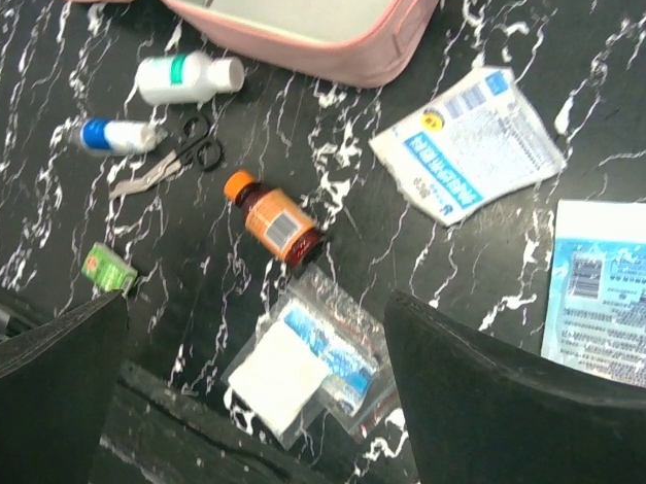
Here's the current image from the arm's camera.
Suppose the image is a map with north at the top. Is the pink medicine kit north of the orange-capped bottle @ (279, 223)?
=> yes
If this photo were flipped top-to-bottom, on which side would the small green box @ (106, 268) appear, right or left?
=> left
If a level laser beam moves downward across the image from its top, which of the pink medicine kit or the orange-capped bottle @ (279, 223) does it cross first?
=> the pink medicine kit
